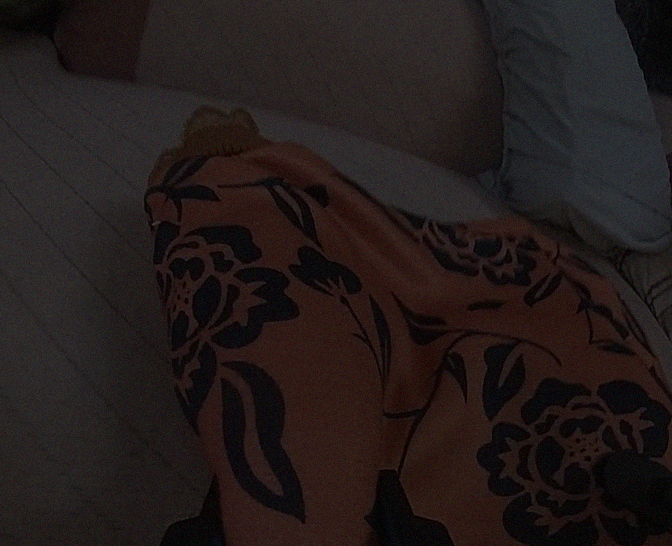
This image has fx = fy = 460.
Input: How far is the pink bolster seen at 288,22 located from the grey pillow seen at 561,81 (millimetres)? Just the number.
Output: 282
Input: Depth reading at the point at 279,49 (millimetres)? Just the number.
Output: 419
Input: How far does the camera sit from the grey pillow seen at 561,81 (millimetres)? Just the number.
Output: 409
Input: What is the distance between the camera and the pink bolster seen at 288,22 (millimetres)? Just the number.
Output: 407
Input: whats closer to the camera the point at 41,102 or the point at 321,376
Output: point at 321,376
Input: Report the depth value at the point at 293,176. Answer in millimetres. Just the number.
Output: 174
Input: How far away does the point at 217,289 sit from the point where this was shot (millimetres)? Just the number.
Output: 125
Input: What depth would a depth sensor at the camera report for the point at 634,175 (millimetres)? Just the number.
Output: 479
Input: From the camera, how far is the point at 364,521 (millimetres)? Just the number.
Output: 92
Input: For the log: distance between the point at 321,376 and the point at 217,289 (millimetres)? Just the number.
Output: 39
